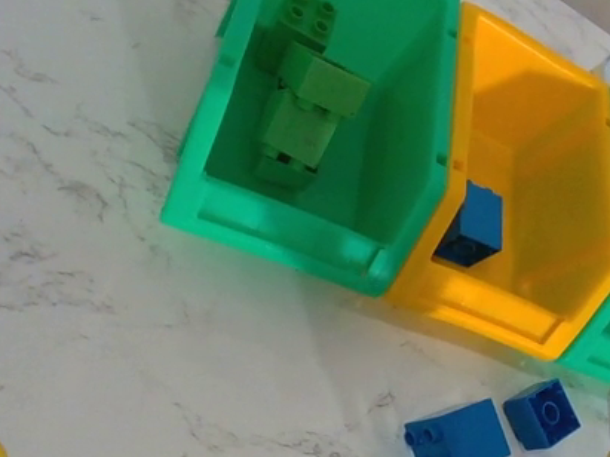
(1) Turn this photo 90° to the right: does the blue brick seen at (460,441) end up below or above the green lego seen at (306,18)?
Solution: below
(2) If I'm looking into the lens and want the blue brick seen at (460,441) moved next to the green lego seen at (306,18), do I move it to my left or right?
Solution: right
